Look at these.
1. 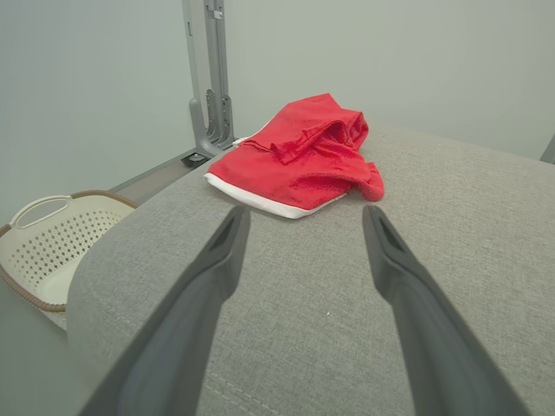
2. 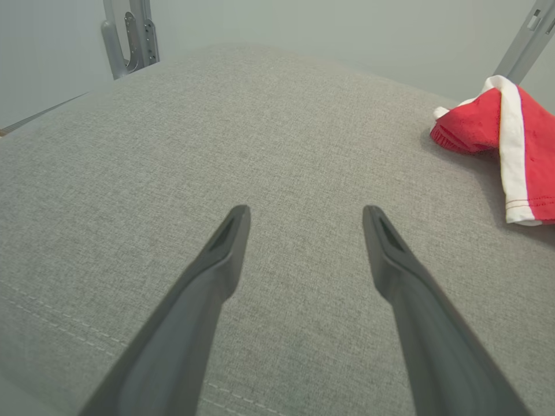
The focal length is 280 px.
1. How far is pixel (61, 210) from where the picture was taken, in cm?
19.4
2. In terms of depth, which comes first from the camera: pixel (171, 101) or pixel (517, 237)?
pixel (517, 237)
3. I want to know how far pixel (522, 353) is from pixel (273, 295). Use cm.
15.3
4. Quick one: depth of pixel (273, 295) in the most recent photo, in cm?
17.0
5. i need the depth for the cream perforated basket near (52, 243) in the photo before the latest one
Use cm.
63.1
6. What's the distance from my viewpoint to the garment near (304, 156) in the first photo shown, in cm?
33.1
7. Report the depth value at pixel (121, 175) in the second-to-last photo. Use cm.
78.6
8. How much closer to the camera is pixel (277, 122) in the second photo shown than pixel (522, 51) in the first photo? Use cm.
27.9
